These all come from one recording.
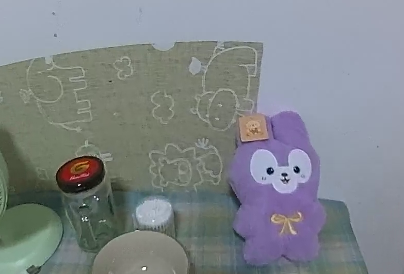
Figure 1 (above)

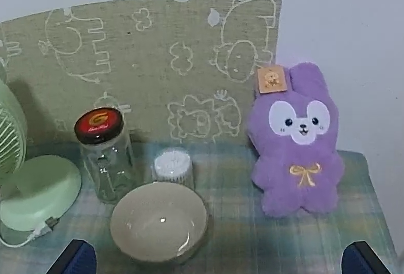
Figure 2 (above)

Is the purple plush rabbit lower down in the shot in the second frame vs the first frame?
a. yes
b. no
b.
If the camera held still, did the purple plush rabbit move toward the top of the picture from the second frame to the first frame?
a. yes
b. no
b.
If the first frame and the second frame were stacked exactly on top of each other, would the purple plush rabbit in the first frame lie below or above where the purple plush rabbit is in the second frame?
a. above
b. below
b.
